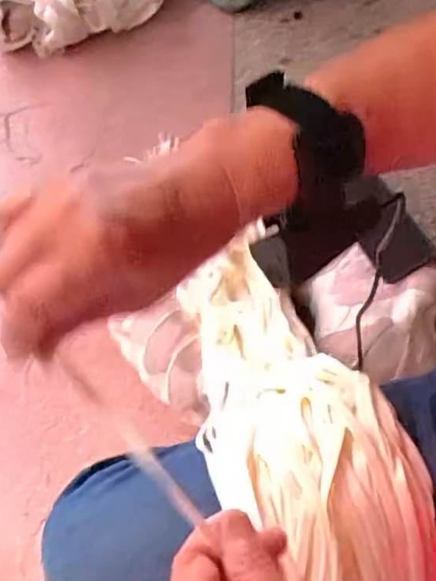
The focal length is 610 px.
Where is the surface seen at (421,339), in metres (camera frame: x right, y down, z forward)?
(0.267, 0.063, 0.799)

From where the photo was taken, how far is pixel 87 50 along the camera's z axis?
130.0cm

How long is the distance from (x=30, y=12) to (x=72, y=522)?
1.095 m

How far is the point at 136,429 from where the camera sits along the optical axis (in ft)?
2.951

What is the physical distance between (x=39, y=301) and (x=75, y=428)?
2.276ft

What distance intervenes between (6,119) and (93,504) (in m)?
0.979

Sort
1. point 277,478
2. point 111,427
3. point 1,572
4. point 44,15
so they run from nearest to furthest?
point 277,478, point 1,572, point 111,427, point 44,15

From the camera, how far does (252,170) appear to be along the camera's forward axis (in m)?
0.269

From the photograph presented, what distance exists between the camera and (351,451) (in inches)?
15.06

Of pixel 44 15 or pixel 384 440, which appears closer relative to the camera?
pixel 384 440

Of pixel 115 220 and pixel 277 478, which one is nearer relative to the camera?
pixel 115 220

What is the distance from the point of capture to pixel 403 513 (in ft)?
1.211

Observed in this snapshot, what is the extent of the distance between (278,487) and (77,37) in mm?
1143

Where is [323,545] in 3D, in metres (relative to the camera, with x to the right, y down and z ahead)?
(0.063, 0.153, 0.373)

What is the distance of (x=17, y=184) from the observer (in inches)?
44.89

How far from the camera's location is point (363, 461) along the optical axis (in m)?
0.379

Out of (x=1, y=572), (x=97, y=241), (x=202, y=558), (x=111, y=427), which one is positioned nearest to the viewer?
(x=97, y=241)

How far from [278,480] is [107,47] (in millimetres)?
1149

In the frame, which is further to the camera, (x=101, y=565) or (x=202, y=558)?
(x=101, y=565)

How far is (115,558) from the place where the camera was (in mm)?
397

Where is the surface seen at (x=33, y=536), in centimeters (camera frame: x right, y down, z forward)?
(-24.2, 32.3, 82.9)

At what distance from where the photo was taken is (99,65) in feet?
4.308

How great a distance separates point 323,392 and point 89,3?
1.084m
